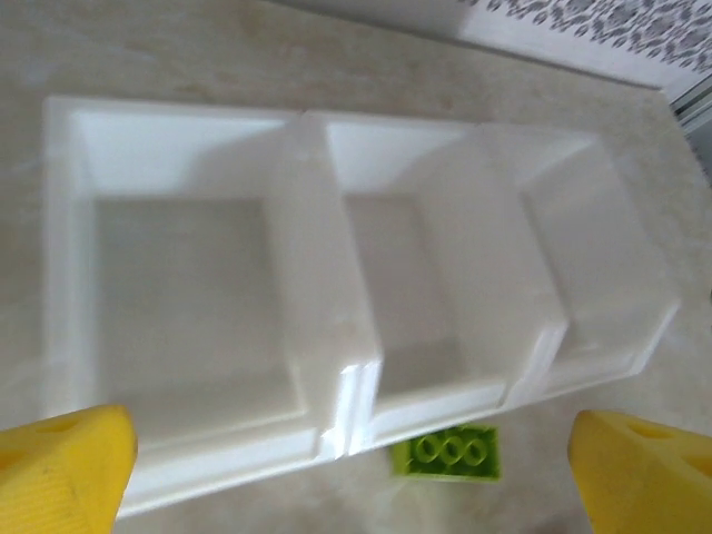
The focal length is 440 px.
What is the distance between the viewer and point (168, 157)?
0.786 ft

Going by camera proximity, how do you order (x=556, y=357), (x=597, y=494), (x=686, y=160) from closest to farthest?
(x=597, y=494) → (x=556, y=357) → (x=686, y=160)

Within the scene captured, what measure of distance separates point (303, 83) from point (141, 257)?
19.6 cm

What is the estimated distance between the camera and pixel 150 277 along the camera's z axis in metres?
0.25

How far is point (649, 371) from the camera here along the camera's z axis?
1.217 ft

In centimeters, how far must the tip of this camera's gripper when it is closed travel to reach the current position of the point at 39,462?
5.6

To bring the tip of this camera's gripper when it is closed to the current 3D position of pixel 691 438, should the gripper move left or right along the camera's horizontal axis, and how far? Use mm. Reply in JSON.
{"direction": "right", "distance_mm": 60}

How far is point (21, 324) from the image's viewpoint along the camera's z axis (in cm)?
22.4

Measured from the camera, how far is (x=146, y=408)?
228 millimetres

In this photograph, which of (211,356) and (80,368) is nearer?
(80,368)

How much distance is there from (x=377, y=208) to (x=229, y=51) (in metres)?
0.17

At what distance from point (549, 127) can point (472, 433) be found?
33.9 cm

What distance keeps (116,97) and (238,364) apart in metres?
0.20

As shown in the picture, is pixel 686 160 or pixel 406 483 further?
pixel 686 160

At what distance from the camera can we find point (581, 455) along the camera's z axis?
0.09m

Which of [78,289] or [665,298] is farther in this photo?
[665,298]

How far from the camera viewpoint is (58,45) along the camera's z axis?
293 millimetres

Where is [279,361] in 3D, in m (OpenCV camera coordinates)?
(-0.041, 0.054, 0.261)

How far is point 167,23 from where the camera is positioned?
1.089ft

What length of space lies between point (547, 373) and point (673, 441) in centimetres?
20.7

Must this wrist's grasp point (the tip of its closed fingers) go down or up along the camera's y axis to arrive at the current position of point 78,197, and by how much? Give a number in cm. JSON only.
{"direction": "up", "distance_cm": 6.6}

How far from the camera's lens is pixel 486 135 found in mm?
289

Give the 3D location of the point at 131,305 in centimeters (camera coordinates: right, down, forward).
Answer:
(-12.1, 1.9, 24.4)

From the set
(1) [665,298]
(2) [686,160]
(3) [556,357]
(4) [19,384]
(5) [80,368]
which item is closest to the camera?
(5) [80,368]

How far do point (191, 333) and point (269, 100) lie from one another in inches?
7.53

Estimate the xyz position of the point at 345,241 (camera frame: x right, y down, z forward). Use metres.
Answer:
(-0.002, -0.014, 0.217)

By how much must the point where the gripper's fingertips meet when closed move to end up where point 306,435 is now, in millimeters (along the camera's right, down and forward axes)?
(-21, 46, 119)
